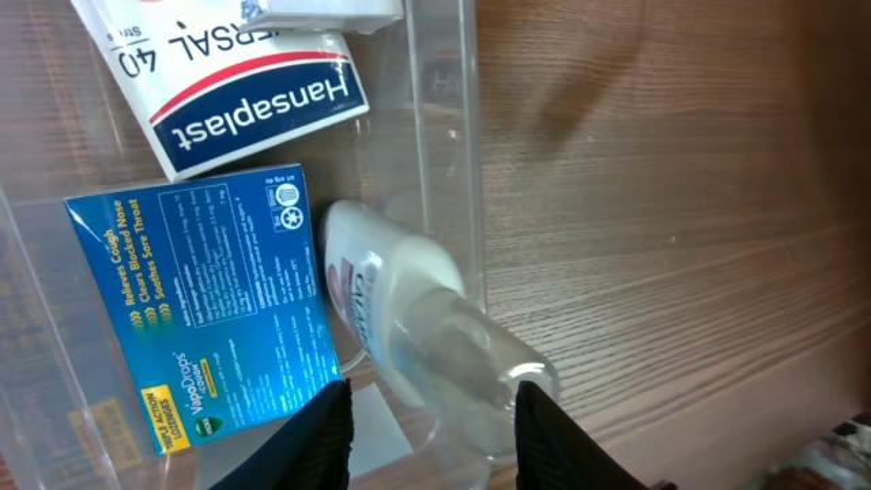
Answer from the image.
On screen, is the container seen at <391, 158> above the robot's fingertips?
yes
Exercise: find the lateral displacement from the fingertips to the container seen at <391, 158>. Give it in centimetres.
left 2.2
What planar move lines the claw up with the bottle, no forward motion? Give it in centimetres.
left 1.5, then up 0.4
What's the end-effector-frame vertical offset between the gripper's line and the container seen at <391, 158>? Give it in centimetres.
up 1.3
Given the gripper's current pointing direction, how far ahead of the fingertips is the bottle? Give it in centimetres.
5.0
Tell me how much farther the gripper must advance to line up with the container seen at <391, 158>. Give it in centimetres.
15.1
